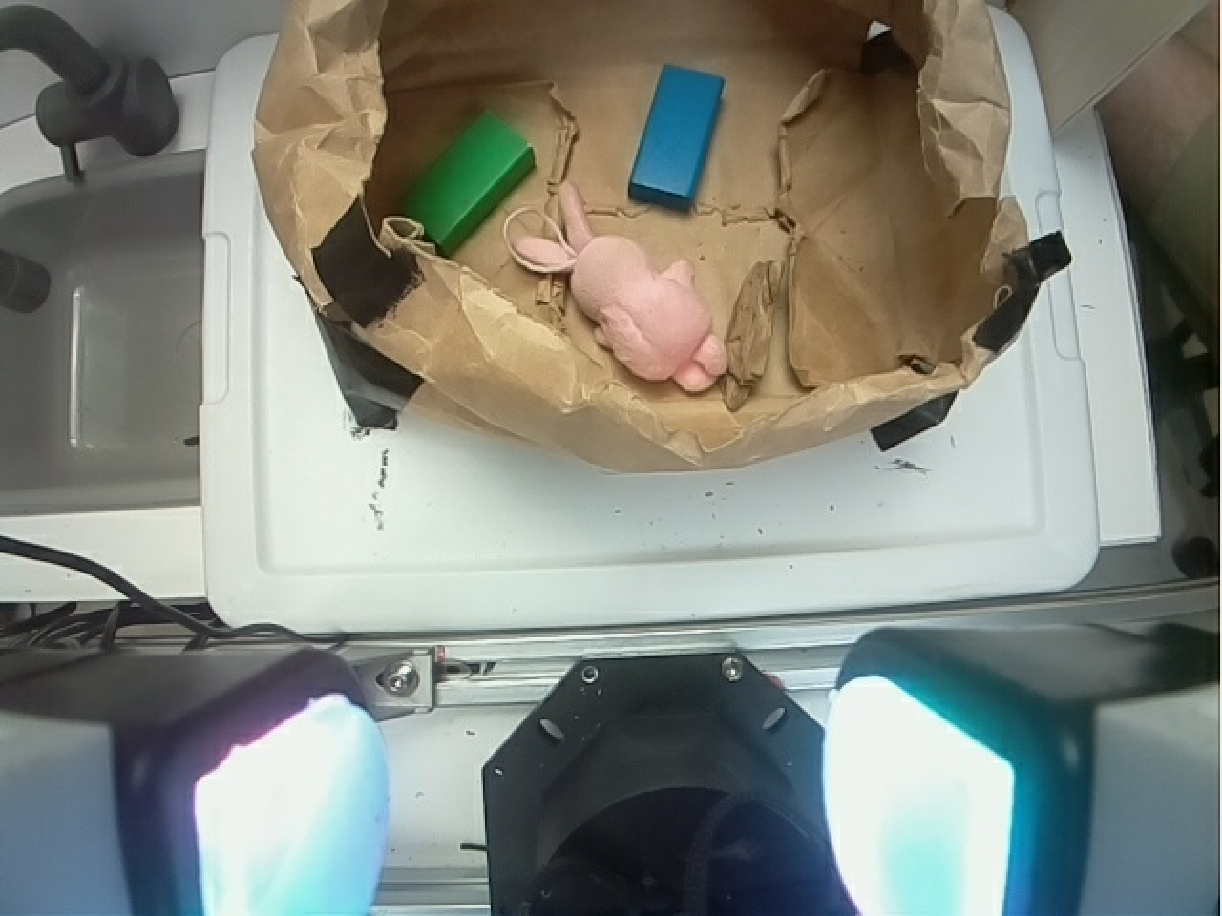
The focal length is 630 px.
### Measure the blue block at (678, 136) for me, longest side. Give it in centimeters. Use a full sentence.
Tip to tip, the blue block at (678, 136) measures about 6 centimeters.

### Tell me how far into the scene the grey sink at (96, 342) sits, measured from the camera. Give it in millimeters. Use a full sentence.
Seen from the camera, the grey sink at (96, 342) lies at a depth of 302 millimeters.

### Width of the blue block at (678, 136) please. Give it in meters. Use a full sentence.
For the blue block at (678, 136), the width is 0.03 meters.

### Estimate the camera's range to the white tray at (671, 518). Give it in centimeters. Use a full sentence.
Seen from the camera, the white tray at (671, 518) lies at a depth of 28 centimeters.

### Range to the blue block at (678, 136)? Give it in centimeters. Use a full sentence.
The camera sees the blue block at (678, 136) at a depth of 28 centimeters.

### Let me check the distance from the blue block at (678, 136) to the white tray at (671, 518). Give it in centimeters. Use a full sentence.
The distance from the blue block at (678, 136) to the white tray at (671, 518) is 17 centimeters.

